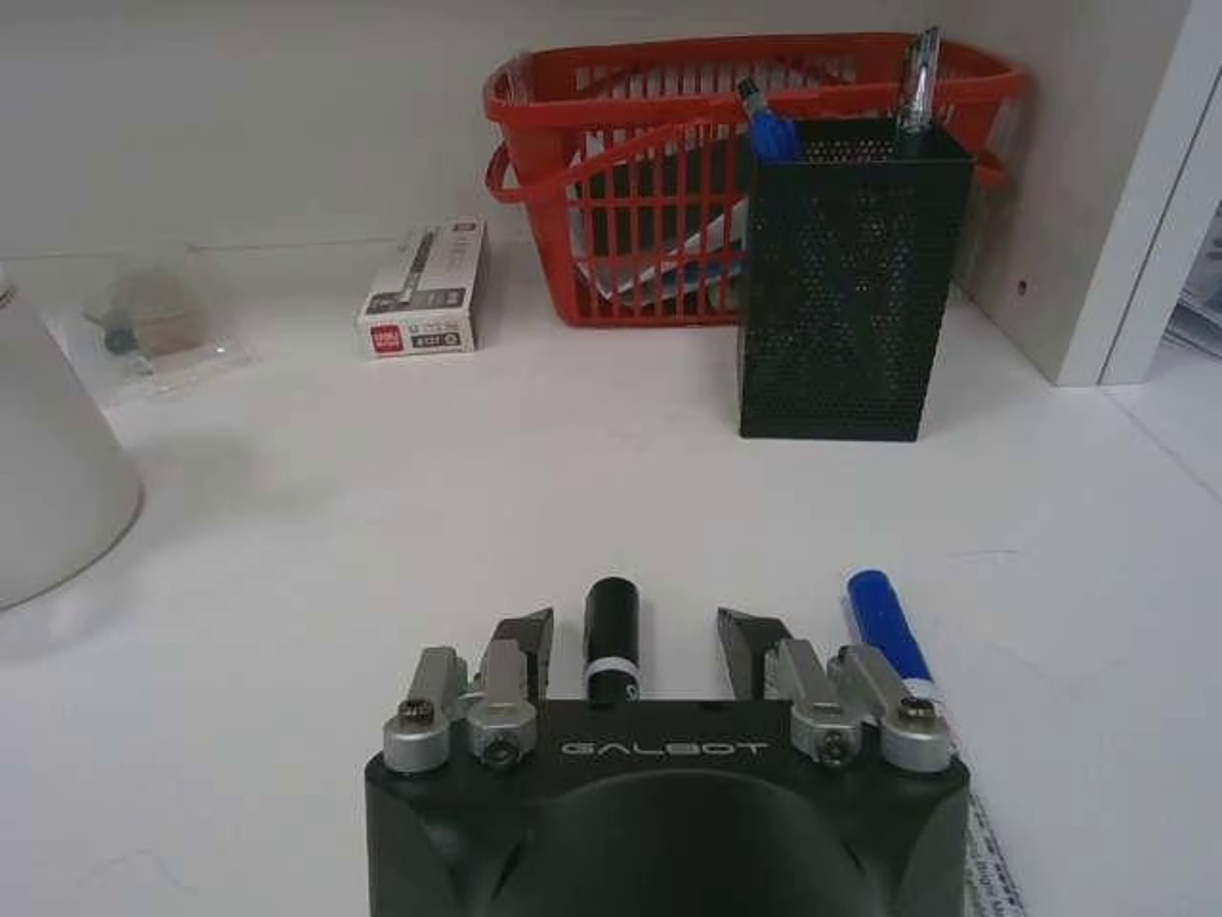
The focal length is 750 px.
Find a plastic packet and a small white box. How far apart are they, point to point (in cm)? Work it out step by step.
Plastic packet: at (159, 321), depth ≈ 40.9 cm
Small white box: at (424, 291), depth ≈ 39.9 cm
Offset in the image plane ≈ 15.0 cm
Depth offset = 40.9 - 39.9 = 1.0 cm
Total distance = sqrt(offset in the image plane^2 + depth offset^2) = sqrt(15.0^2 + 1.0^2) = 15.0 cm
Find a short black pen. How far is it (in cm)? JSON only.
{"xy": [611, 627], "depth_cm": 20.9}
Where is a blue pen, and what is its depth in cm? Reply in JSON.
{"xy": [879, 619], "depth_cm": 21.0}
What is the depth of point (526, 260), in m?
0.491
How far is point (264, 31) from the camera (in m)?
0.460
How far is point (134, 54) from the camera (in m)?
0.468
